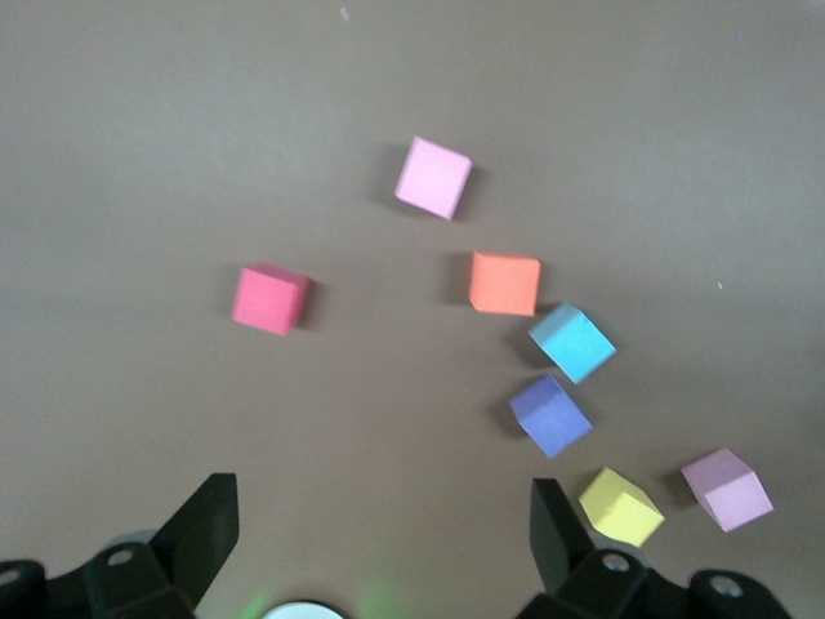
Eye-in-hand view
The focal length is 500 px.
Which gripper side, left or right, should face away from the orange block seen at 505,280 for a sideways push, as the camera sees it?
Left.
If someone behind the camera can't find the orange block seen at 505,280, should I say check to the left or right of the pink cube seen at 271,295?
Right.
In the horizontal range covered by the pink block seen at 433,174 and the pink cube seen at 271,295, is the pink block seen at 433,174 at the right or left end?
Right.
